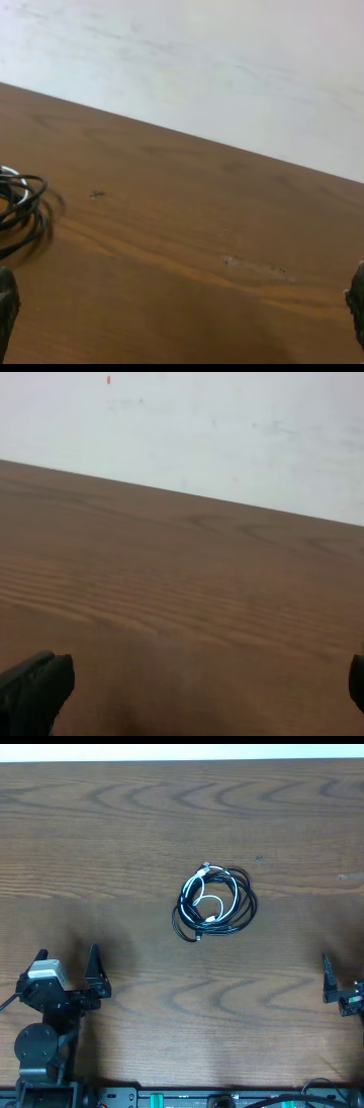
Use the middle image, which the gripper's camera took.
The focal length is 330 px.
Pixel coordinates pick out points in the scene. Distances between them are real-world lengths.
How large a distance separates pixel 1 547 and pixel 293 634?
1.139 feet

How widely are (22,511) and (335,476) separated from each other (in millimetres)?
503

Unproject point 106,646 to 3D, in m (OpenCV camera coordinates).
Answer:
(-0.066, 0.082, 0.298)

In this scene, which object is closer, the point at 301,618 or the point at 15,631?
the point at 15,631

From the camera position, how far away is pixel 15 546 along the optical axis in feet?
1.346

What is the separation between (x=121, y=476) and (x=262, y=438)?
0.857 ft

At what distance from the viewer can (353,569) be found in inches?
18.05

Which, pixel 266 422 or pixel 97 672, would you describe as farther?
pixel 266 422

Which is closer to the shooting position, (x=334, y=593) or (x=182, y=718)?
(x=182, y=718)

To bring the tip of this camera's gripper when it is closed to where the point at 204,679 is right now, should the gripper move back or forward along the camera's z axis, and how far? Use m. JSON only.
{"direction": "forward", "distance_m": 0.184}

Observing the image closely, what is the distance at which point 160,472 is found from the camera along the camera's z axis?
0.602 m

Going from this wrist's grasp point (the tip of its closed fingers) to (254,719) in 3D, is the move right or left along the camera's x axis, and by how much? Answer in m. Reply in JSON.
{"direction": "right", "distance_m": 0.048}

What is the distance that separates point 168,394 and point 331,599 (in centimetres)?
40.2

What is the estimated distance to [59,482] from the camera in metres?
0.578

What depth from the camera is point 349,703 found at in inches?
10.64

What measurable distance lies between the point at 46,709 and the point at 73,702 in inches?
7.15

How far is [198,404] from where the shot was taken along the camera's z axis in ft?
1.751

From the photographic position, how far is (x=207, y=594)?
0.372 metres

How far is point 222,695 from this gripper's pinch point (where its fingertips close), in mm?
192

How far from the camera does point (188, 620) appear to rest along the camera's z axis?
336 millimetres

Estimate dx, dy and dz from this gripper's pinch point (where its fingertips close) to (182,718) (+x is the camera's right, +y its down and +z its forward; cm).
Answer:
(-0.8, 9.0, 15.3)

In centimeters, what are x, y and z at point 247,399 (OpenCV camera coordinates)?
(10.5, -24.7, 51.7)

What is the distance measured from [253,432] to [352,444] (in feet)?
0.550

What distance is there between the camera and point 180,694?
0.265m

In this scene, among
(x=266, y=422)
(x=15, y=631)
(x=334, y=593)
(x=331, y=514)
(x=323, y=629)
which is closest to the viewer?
(x=15, y=631)

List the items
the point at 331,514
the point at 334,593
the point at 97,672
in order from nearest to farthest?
the point at 97,672
the point at 334,593
the point at 331,514

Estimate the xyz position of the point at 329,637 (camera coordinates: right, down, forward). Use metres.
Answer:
(0.157, 0.089, 0.336)
